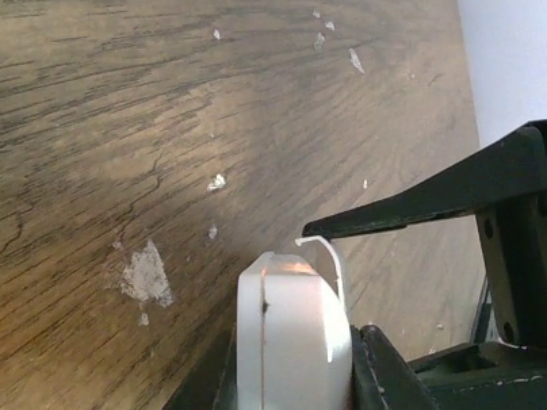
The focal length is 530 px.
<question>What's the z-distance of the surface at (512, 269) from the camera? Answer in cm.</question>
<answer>19 centimeters.</answer>
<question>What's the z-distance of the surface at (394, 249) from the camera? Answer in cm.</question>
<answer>33 centimeters.</answer>
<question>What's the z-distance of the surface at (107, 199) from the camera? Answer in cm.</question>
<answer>14 centimeters.</answer>
